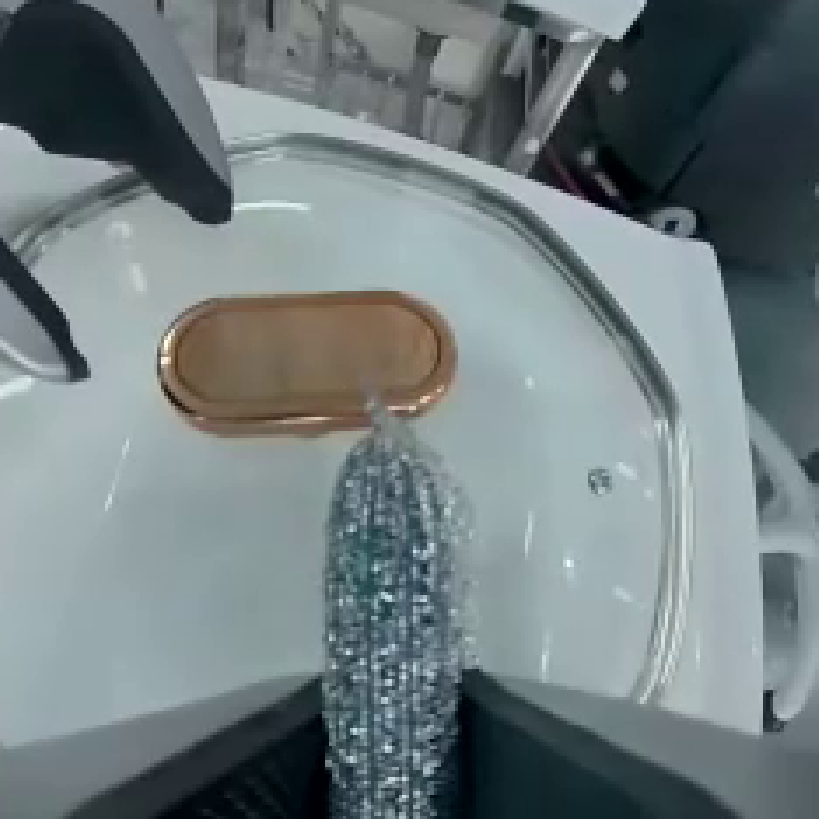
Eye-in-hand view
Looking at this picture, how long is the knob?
About 7.5 cm
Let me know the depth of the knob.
About 12.9 cm
